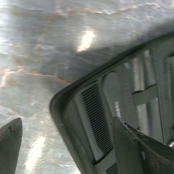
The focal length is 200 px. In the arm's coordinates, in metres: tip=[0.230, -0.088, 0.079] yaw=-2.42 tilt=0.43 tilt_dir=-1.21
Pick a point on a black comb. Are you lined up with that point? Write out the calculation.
Black comb: at (96, 113)
Where the gripper would land: (61, 103)
Gap right in the image ≈ 0.037 m
Gap up in the image ≈ -0.022 m
Image right, in the arm's axes = (cos(yaw), sin(yaw)) = (cos(-2.42), sin(-2.42)) = (-0.751, -0.661)
Image up, in the arm's axes = (-sin(yaw), cos(yaw)) = (0.661, -0.751)
Move = gap right × image right + gap up × image up = 0.037 × (-0.751, -0.661) + (-0.022) × (0.661, -0.751) = (-0.042, -0.008) m
New position = tip + move = (0.230, -0.088) + (-0.042, -0.008) = (0.188, -0.096) m
Length of the move = √((-0.042)² + (-0.008)²) = 0.043 m
Lined up (within 0.02 m)? 0.043 ≥ 0.02, so no
